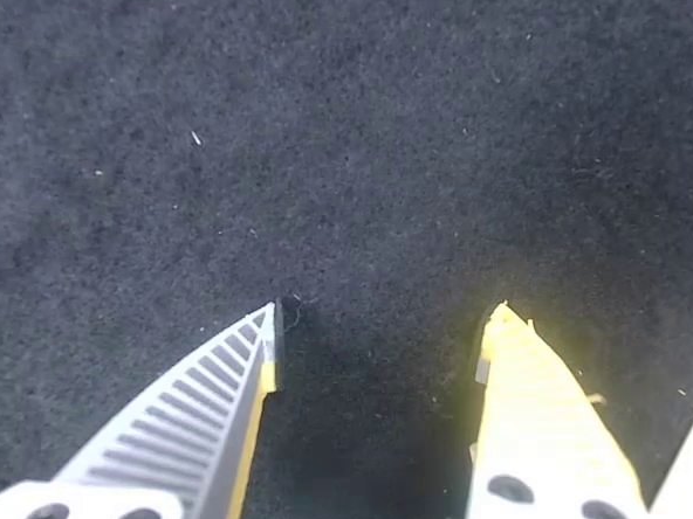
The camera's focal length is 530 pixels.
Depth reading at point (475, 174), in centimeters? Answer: Approximately 12.6 cm.
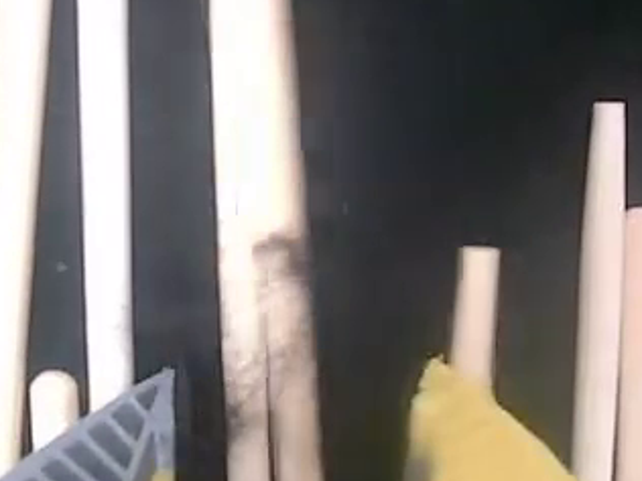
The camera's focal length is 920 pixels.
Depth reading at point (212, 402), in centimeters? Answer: Approximately 12.8 cm.
